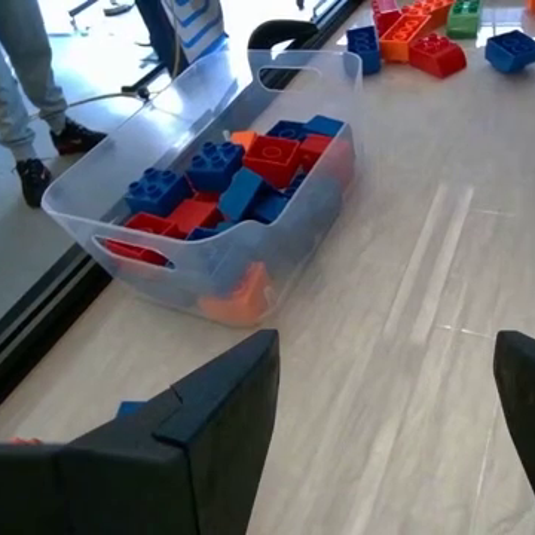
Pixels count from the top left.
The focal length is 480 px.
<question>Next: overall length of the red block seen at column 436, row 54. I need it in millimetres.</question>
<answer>Best guess, 57 millimetres.</answer>
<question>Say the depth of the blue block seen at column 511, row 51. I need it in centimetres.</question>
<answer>I'd estimate 42.2 centimetres.</answer>
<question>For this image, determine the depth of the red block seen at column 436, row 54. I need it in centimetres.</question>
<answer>Roughly 44.8 centimetres from the viewpoint.</answer>
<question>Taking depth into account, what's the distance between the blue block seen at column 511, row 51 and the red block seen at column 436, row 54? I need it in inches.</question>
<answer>About 2.6 inches.</answer>
